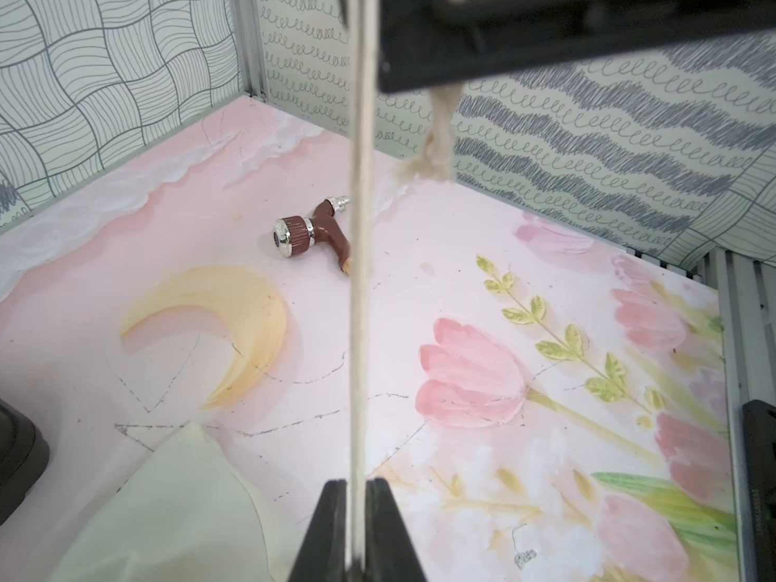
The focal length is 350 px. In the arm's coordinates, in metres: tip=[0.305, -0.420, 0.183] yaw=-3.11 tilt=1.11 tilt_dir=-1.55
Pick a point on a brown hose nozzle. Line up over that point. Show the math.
Brown hose nozzle: pixel (297, 233)
Going straight down, the gripper lands at: (349, 549)
Error right in the picture ≈ -0.056 m
Error up in the picture ≈ 0.256 m
Picture right, in the arm's axes = (cos(yaw), sin(yaw)) = (cos(-3.11), sin(-3.11)) = (-1.000, -0.032)
Picture up, in the arm's axes = (-sin(yaw), cos(yaw)) = (0.032, -1.000)
Move = error right · picture right + error up · picture up = -0.056 · (-1.000, -0.032) + 0.256 · (0.032, -1.000) = (0.064, -0.254) m
New position = tip + move = (0.305, -0.420) + (0.064, -0.254) = (0.369, -0.674) m
Distance to move = √(0.064² + (-0.254)²) = 0.262 m
Already lined up (within 0.02 m)? 0.262 ≥ 0.02, so no
